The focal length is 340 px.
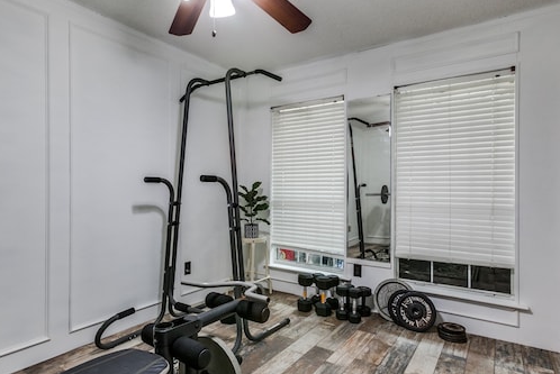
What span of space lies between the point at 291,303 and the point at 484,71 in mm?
2756

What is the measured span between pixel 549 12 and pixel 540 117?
779 millimetres

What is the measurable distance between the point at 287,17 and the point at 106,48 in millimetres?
1598

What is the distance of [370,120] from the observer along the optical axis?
3343 mm

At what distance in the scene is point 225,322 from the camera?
8.99ft

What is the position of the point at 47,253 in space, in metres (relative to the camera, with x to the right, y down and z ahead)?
(-1.63, 0.47, 2.28)

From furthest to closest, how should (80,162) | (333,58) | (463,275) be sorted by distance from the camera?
(333,58)
(463,275)
(80,162)

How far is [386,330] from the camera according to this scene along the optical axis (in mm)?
2895

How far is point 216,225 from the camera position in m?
3.70

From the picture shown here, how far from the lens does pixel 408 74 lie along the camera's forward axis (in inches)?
124

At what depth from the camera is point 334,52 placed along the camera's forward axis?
340 cm

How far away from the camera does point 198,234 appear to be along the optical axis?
349 cm

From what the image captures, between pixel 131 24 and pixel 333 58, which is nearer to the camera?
pixel 131 24

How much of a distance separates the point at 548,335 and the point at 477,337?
0.46 m

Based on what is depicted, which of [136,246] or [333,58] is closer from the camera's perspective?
[136,246]

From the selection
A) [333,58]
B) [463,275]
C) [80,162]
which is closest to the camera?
[80,162]

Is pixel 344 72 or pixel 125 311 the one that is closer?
pixel 125 311

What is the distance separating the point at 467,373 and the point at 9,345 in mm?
2963

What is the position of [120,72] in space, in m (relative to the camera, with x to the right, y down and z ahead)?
(-1.35, -0.97, 2.76)

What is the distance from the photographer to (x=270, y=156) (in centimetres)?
395

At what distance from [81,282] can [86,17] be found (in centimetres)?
203

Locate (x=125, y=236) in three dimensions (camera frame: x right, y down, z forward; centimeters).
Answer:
(-132, 42, 279)

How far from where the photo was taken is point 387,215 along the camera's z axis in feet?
10.7
